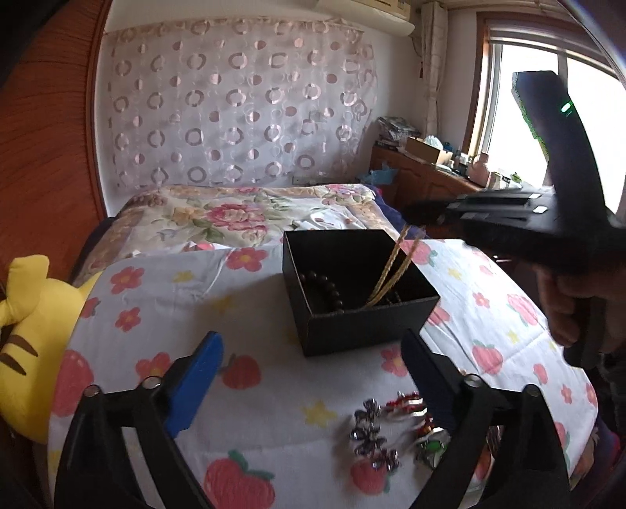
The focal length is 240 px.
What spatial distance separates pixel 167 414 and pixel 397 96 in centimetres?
255.8

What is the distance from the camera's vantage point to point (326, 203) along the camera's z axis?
1220mm

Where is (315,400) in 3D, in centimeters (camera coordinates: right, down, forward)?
(0.2, 10.7, 17.1)

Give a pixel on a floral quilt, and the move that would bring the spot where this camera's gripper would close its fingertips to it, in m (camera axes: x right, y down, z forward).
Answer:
[235,215], offset (-0.337, -0.254, 0.869)

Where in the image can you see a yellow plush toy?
(24, 333)

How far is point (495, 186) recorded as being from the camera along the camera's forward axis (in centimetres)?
119.5

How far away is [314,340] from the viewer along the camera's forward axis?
0.611ft

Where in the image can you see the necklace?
(391, 283)

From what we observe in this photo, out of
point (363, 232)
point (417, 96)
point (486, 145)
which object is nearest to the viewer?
point (363, 232)

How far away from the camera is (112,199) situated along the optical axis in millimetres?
1495

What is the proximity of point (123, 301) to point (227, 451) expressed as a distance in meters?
0.21

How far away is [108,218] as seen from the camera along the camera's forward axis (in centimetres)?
83.7

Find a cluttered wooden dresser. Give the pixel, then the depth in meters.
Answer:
(430, 176), 1.510 meters

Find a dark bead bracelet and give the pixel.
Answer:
(320, 282)

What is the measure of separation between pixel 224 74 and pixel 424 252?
1899 mm

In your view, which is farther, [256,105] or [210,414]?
[256,105]

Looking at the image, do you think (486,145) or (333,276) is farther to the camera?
(486,145)

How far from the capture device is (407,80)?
168.7 cm

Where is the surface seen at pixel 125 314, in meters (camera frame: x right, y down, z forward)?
(-0.208, 0.054, 0.204)

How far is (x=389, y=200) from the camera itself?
1.88 meters

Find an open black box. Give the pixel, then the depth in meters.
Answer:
(363,325), 0.191 meters

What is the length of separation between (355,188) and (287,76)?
112.5 cm

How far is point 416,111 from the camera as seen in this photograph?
1799 mm
